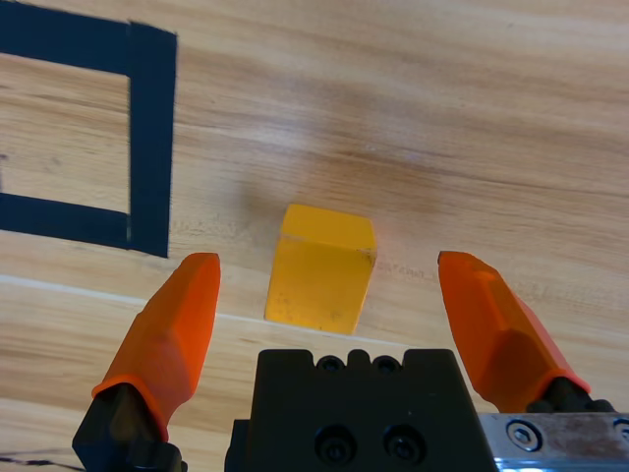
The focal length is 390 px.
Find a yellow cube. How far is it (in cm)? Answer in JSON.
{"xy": [324, 263], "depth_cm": 14.7}
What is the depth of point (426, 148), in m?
0.168
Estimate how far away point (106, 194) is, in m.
0.181
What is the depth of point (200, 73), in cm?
15.9
